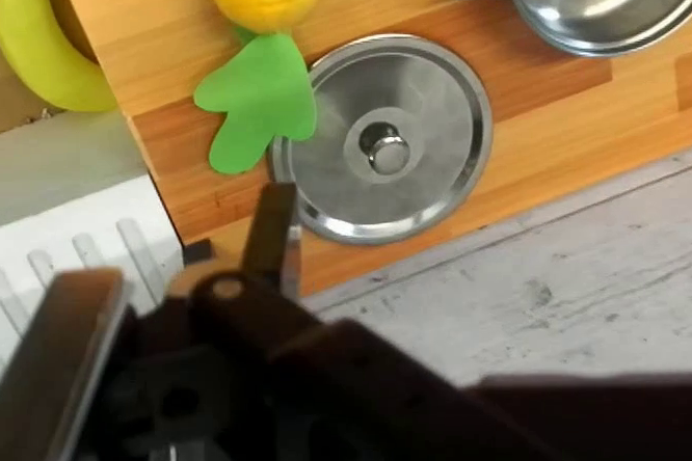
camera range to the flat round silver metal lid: 0.32 m
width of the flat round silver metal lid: 0.08 m
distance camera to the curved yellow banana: 0.35 m
